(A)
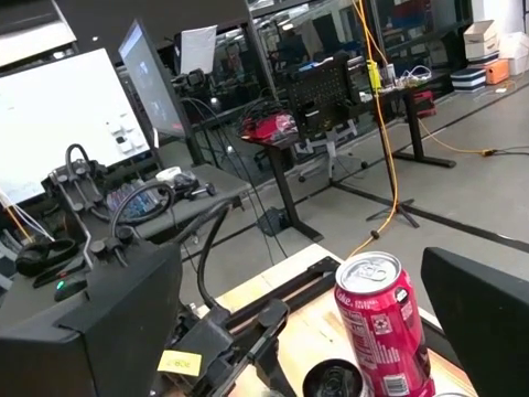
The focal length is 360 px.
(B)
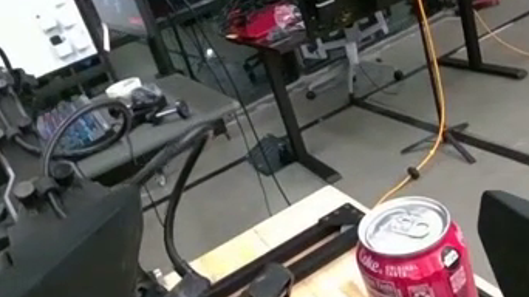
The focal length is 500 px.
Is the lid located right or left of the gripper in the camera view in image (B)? right
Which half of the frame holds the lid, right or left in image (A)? right
